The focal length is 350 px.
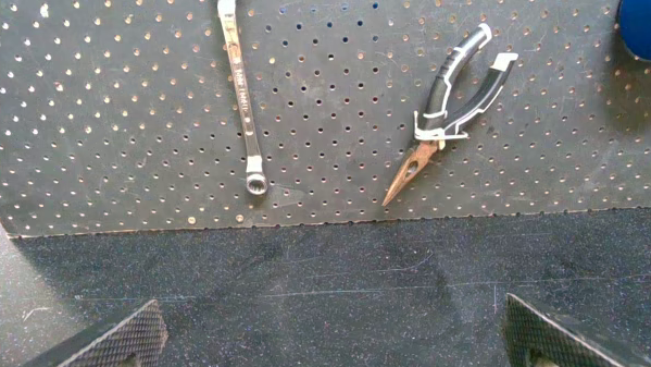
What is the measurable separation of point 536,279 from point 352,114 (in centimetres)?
21.5

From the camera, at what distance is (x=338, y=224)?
0.38 metres

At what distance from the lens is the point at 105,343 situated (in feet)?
0.25

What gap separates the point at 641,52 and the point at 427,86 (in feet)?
0.60

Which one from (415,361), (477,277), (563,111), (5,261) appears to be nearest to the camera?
(415,361)

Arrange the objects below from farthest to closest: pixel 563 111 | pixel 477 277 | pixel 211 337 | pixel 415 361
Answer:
pixel 563 111 → pixel 477 277 → pixel 211 337 → pixel 415 361

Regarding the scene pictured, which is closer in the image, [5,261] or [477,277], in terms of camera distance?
[477,277]

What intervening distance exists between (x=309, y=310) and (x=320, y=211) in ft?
0.39

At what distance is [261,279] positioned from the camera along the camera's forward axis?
314 millimetres

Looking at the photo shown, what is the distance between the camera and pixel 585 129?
338 millimetres

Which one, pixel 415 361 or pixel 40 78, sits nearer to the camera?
pixel 415 361

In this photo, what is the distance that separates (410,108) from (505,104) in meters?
0.09

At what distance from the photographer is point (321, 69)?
31.3cm

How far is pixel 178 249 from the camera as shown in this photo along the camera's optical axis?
355 millimetres

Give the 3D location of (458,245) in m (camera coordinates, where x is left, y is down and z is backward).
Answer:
(-0.129, 0.060, -0.342)

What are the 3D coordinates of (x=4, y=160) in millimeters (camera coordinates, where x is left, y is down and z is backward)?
(319, -23, -347)

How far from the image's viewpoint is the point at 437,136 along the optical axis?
0.983 feet

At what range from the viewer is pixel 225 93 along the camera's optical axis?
321mm

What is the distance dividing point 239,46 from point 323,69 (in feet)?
0.24

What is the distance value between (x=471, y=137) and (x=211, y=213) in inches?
10.89

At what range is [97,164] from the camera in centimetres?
35.0

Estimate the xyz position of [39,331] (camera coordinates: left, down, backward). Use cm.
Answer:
(22.7, 11.7, -27.5)

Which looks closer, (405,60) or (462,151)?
(405,60)
